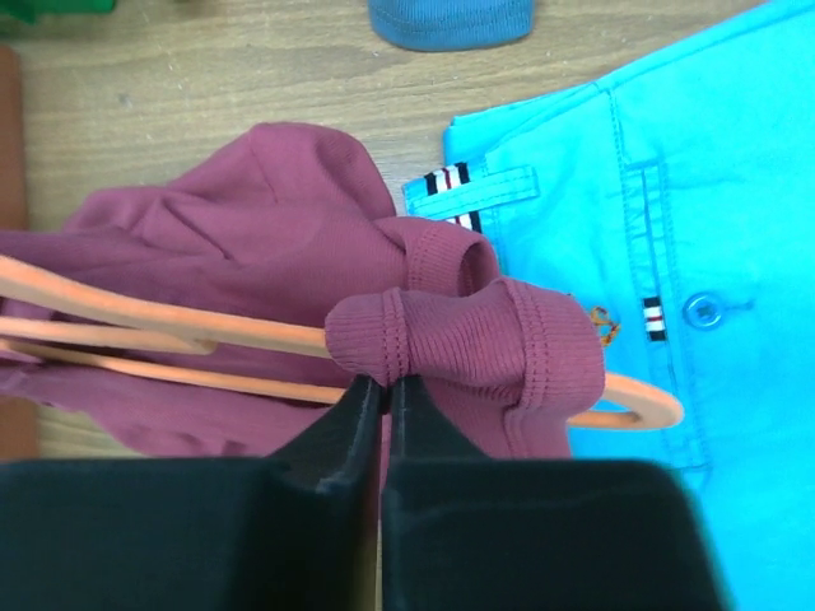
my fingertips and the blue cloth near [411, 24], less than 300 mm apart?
yes
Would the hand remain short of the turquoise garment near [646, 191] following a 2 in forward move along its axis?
yes
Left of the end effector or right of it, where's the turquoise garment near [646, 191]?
right
